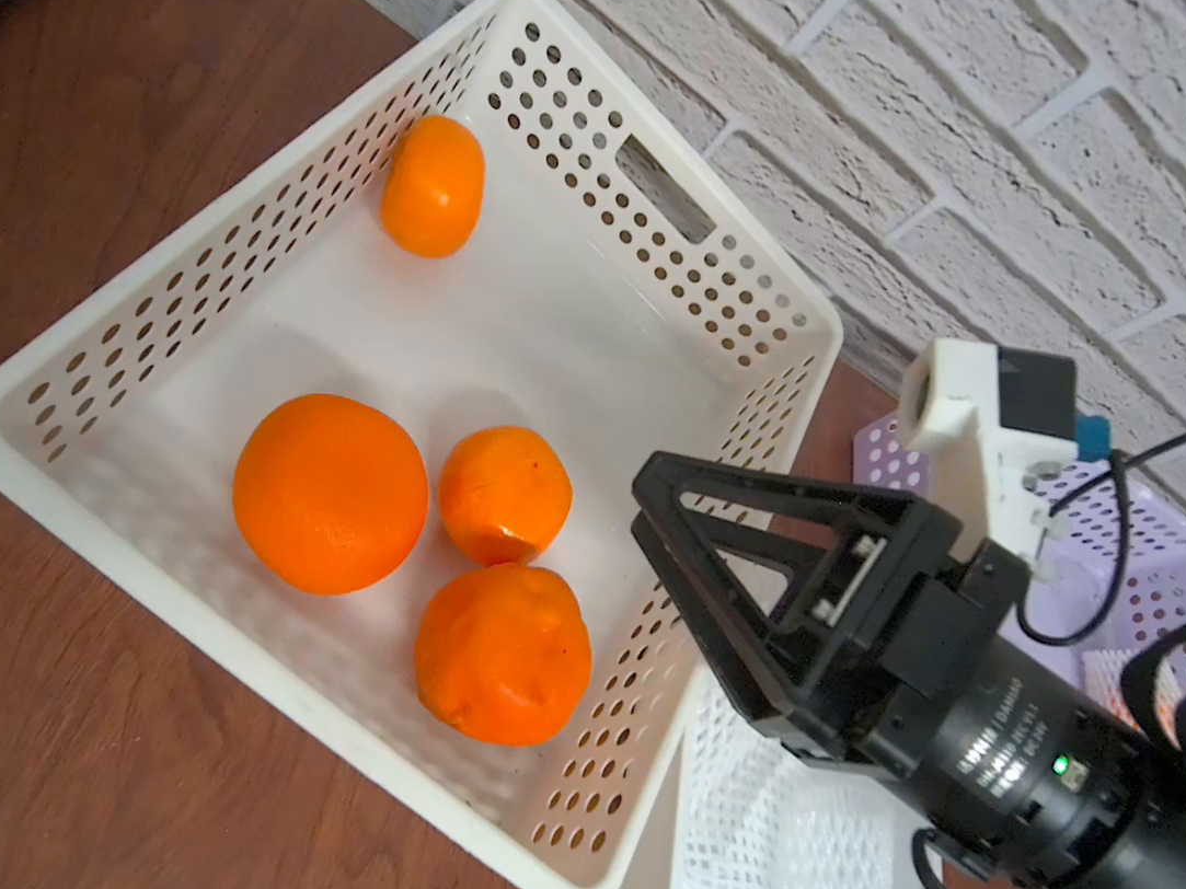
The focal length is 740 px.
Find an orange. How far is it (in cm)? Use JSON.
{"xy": [332, 484], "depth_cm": 28.3}
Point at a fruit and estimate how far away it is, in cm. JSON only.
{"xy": [434, 179], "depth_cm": 35.9}
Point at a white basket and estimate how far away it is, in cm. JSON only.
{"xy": [631, 338], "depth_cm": 45.4}
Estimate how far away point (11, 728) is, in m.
0.26
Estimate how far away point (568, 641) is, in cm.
29.8
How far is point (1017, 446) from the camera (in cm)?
24.7
